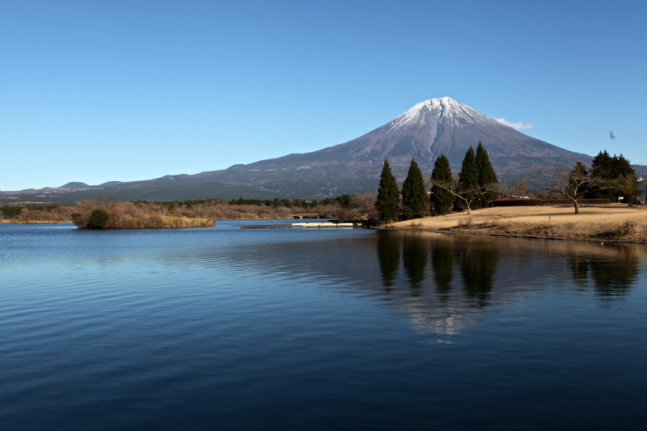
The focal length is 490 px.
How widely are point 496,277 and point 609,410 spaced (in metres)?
16.0

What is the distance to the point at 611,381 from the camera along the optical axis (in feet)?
31.6

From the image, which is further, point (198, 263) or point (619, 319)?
point (198, 263)

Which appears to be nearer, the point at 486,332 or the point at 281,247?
the point at 486,332

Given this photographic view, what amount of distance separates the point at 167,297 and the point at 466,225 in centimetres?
5436

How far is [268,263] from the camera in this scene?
1287 inches

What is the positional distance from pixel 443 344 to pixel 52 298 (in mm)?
16006

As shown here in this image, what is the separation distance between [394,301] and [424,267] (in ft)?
36.8

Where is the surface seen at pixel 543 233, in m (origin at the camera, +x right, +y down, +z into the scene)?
(23.94, 1.94, 53.84)

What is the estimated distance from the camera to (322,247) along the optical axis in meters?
45.4

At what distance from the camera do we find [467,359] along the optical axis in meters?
11.0

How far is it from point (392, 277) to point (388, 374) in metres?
15.2

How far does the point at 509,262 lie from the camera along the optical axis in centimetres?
3025

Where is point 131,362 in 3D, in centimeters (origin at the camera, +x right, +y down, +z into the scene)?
(-436, 334, 1121)

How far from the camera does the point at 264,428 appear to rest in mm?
7812

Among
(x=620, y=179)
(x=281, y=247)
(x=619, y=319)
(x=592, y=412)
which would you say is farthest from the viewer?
(x=620, y=179)

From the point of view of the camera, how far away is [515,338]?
1273 centimetres

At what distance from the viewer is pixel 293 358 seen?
37.0 ft

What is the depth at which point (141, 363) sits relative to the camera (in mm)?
11117

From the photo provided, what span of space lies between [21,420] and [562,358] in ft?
35.4

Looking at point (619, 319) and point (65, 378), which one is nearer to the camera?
point (65, 378)

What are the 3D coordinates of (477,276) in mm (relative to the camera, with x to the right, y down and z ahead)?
(7609, 3036, 24391)

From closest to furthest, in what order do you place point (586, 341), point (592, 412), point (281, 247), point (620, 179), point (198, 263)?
1. point (592, 412)
2. point (586, 341)
3. point (198, 263)
4. point (281, 247)
5. point (620, 179)
